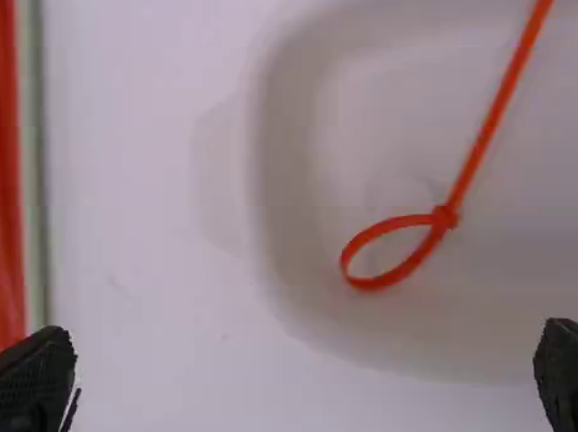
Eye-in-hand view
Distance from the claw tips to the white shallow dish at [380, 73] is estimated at 14.4cm.
